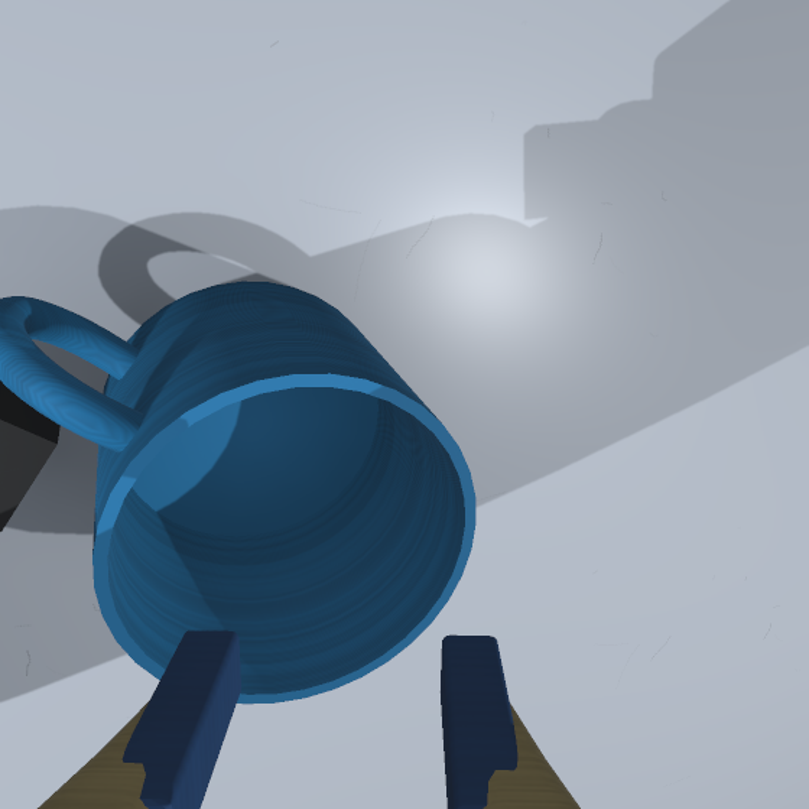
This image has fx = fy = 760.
1. Along the approach direction, how far is the surface at (x=447, y=130) past the fingertips?
I'd say 13.2 centimetres.
2. From the wrist camera view, is the surface at (x=733, y=551) on the gripper's left side?
no
3. Are the gripper fingertips closer than 20 centimetres to the mug?
yes
4. Determine the axial distance between the fingertips and the surface at (x=432, y=556).
7.8 centimetres forward.
5. How far is the surface at (x=733, y=551) beyond where the jaws currently end, along the gripper axis?
That'd be 21.0 centimetres.
6. Which side of the fingers is the surface at (x=447, y=130) on, and how far over?
Looks like 2.2 centimetres to the right.
